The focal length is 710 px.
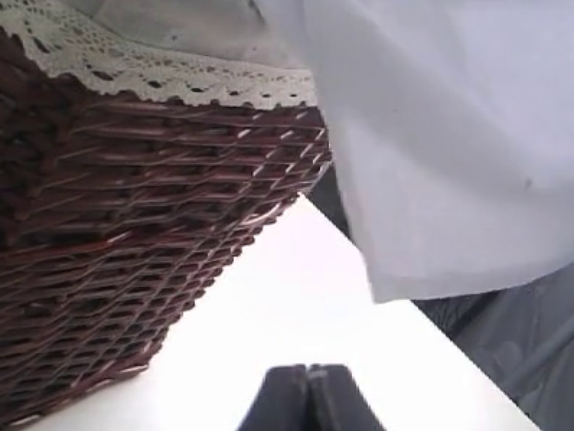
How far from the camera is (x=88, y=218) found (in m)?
0.343

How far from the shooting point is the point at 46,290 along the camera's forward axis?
14.36 inches

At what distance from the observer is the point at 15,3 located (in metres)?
0.266

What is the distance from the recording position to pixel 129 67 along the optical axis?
0.280 m

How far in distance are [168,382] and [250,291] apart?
0.662 ft

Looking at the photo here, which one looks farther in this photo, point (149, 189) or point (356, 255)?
point (356, 255)

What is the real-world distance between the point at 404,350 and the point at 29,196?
675 mm

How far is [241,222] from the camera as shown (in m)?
0.473

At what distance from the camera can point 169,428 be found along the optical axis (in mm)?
573

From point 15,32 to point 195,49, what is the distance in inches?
2.64

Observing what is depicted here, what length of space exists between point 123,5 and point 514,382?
88.73 inches

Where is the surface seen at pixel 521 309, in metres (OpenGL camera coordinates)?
(0.804, -0.322, -2.425)

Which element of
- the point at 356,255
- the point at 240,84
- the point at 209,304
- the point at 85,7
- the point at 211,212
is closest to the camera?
the point at 85,7

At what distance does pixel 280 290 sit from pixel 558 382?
5.582ft

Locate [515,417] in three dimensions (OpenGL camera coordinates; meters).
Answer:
(0.303, -0.268, -0.938)

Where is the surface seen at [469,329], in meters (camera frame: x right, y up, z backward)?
(0.660, -0.413, -2.555)

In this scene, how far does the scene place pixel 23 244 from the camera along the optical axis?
32.5cm

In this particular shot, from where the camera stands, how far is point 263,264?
33.81 inches

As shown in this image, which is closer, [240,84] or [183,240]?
[240,84]

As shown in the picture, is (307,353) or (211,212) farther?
(307,353)

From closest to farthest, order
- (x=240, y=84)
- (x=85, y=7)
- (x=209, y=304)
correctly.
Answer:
(x=85, y=7)
(x=240, y=84)
(x=209, y=304)

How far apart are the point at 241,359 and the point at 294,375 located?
599mm

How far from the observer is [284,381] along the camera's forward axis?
4.21 inches
